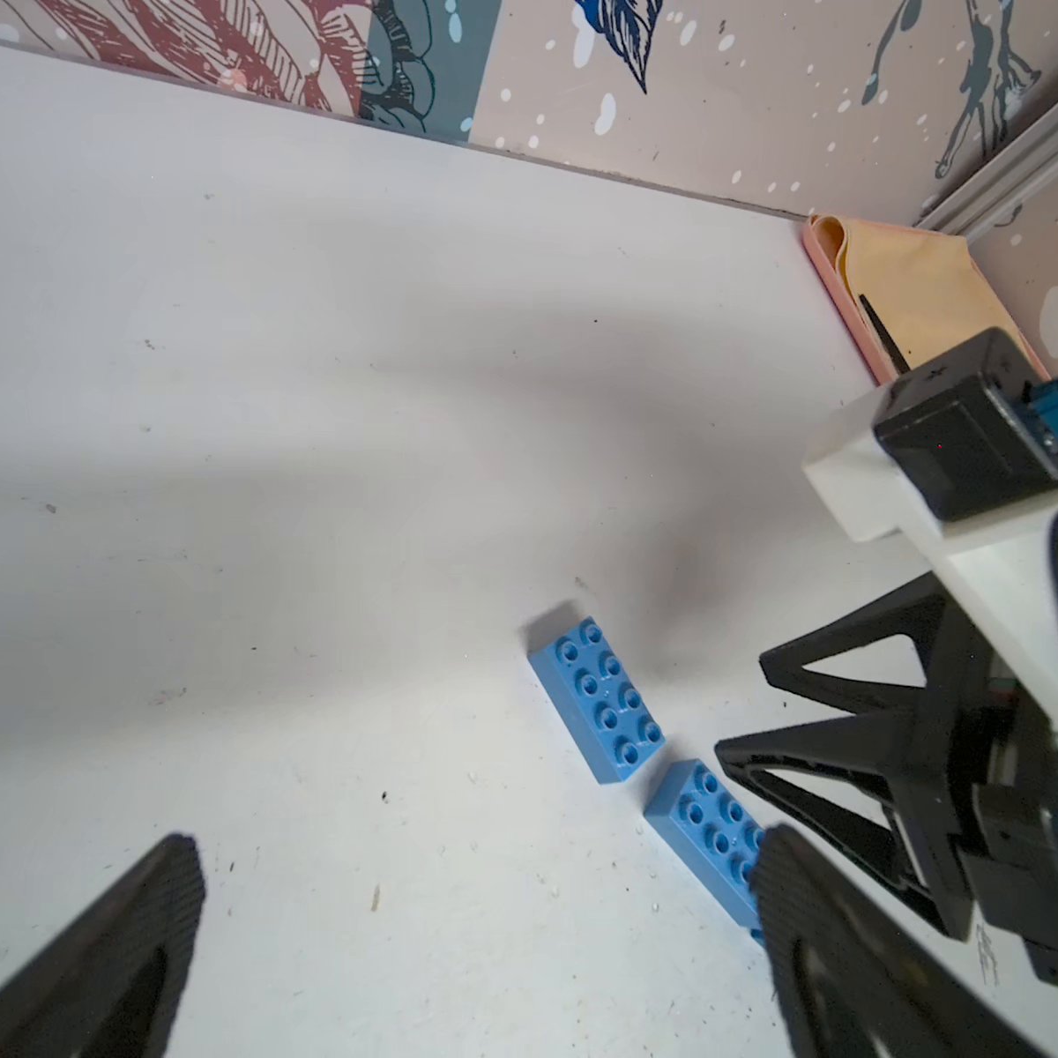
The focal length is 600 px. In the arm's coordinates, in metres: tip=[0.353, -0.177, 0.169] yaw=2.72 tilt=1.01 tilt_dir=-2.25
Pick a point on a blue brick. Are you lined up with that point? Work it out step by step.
Blue brick: pixel (578, 670)
Spot straight below the gripper: (320, 856)
Gap right in the picture ≈ 0.101 m
Gap up in the picture ≈ 0.068 m
Picture right, in the arm's axes = (cos(yaw), sin(yaw)) = (cos(2.72), sin(2.72)) = (-0.912, 0.409)
Picture up, in the arm's axes = (-sin(yaw), cos(yaw)) = (-0.409, -0.912)
Move = gap right × picture right + gap up × picture up = 0.101 × (-0.912, 0.409) + 0.068 × (-0.409, -0.912) = (-0.120, -0.021) m
New position = tip + move = (0.353, -0.177) + (-0.120, -0.021) = (0.233, -0.198) m
Distance to move = √((-0.120)² + (-0.021)²) = 0.122 m
Lined up (within 0.02 m)? 0.122 ≥ 0.02, so no
